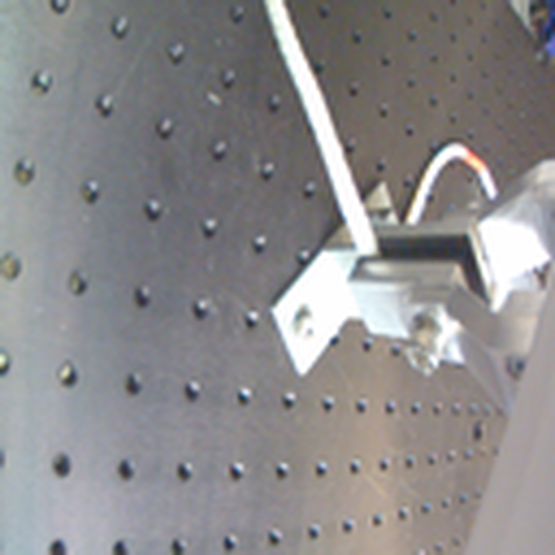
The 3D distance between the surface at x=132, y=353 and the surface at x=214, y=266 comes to 42 mm.
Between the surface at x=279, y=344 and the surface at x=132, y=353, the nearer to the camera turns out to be the surface at x=132, y=353.
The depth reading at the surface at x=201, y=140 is 175 mm.
